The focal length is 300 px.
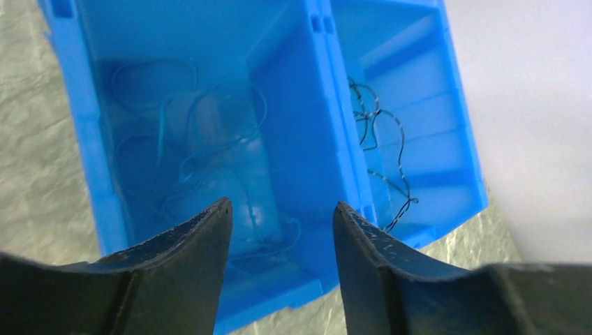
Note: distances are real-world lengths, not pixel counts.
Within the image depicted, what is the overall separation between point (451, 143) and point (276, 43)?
190 mm

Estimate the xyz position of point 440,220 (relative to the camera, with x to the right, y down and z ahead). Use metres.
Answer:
(0.153, 0.054, 0.317)

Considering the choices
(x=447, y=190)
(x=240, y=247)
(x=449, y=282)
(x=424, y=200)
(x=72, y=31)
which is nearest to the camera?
(x=449, y=282)

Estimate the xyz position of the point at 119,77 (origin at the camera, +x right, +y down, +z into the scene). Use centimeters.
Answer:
(-14.0, -7.4, 23.8)

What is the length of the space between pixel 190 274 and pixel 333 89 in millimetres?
154

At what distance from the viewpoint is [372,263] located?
0.073 meters

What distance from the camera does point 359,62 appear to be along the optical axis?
360mm

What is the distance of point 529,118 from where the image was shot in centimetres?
43.0

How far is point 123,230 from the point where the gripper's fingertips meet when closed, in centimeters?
7.4

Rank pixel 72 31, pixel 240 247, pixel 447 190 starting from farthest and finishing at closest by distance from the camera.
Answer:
pixel 447 190
pixel 240 247
pixel 72 31

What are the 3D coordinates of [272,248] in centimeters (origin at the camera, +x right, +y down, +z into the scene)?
(-2.1, 7.5, 28.6)

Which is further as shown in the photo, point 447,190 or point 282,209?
point 447,190

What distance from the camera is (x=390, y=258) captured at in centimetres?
7.7

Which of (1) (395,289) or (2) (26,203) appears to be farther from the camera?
(2) (26,203)

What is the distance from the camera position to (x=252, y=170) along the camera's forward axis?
285 mm

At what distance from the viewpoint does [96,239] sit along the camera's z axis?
8.74 inches

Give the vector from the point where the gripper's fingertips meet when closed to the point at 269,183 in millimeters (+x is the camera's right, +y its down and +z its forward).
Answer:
(-18, -4, 142)

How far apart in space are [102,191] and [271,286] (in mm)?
156

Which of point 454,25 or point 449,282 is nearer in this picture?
point 449,282

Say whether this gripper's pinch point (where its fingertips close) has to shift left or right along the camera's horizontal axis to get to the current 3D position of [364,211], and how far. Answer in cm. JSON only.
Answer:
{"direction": "right", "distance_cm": 5.4}

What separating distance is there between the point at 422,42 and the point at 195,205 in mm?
266

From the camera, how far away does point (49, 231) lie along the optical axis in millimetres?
209

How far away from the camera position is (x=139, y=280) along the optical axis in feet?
0.195

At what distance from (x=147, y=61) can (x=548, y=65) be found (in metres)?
0.471

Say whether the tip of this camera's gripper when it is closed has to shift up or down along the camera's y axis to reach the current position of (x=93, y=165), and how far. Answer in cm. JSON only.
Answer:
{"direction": "up", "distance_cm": 1.9}

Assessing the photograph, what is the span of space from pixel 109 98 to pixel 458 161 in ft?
1.018

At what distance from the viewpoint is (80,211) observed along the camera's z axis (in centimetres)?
21.9
